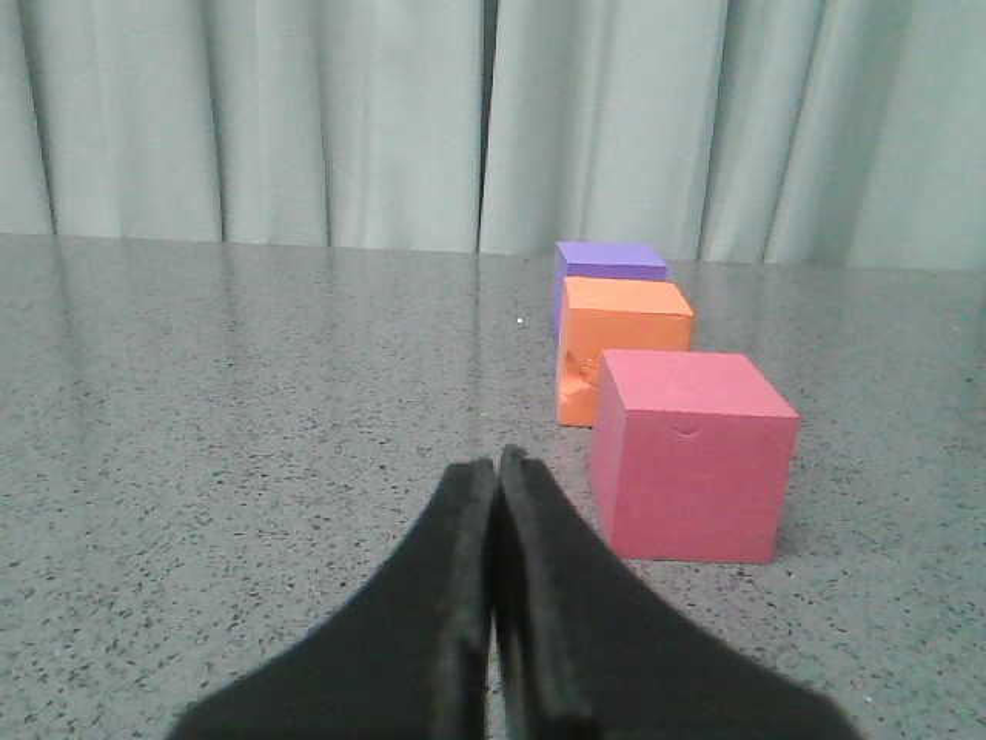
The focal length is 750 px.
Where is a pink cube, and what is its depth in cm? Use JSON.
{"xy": [694, 435], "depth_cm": 26.0}
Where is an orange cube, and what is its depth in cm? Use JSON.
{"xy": [607, 315], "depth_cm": 35.7}
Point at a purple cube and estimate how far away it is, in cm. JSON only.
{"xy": [576, 258], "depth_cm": 46.6}
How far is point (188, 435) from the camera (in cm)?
35.4
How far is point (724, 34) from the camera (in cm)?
65.2
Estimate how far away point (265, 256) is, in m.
0.683
